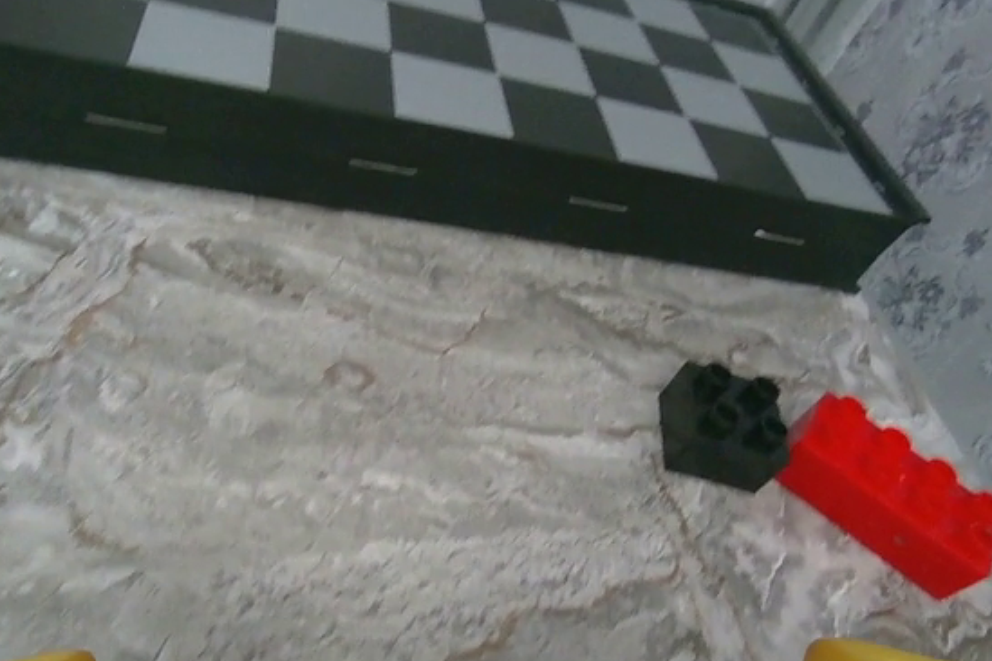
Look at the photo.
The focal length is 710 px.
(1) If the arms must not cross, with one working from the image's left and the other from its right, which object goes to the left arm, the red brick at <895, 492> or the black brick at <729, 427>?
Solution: The black brick
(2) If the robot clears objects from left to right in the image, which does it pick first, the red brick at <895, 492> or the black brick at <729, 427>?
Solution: The black brick
